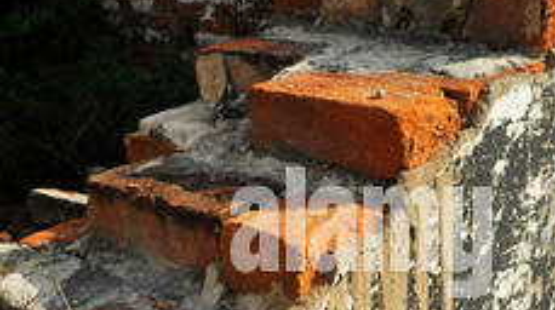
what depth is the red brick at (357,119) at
1.162 m from the camera.
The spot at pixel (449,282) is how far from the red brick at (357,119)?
approx 0.183 m
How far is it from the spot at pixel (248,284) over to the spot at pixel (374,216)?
My estimate is 0.129 m.
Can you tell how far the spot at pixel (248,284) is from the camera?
About 1.114 m.
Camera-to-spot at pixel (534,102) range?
The camera is 1.269 m from the spot at pixel (534,102).
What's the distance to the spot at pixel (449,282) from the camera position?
1.206 m.
